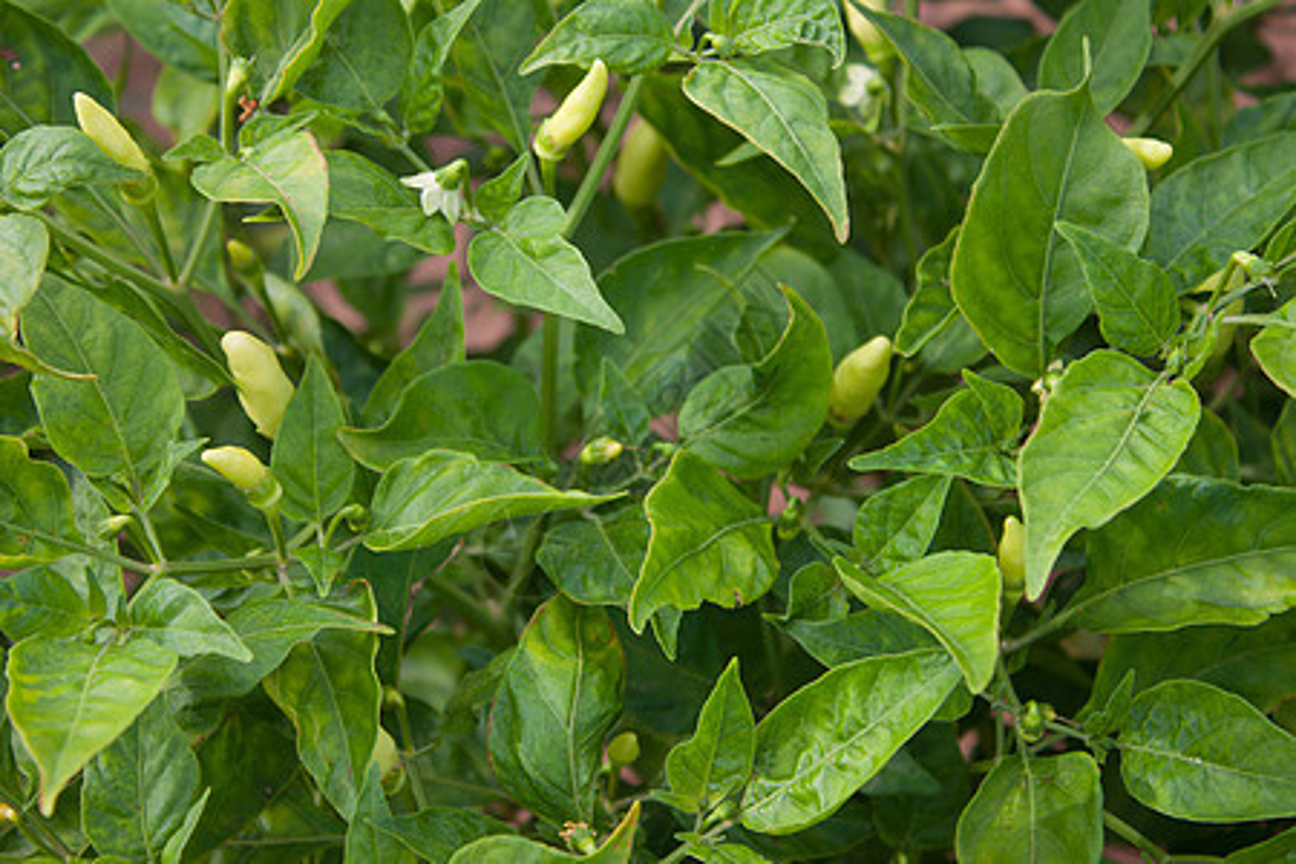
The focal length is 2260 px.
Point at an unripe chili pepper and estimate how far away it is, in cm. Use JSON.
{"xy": [257, 381], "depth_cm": 56.8}
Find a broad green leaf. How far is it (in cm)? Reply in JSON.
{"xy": [1029, 217], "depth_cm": 54.4}
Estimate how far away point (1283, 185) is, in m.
0.58
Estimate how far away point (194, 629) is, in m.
0.50
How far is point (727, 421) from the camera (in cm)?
57.7
